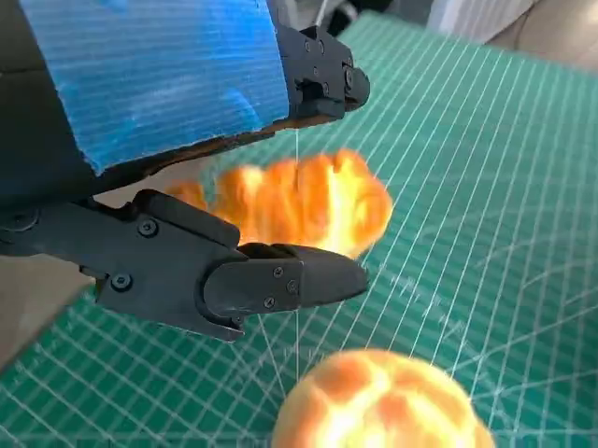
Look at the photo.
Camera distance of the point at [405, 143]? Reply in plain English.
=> I'd say 25.2 centimeters.
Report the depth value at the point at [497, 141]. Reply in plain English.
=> I'd say 25.4 centimeters.
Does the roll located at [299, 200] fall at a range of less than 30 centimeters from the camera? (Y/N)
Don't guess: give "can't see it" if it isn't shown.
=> Y
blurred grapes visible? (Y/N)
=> N
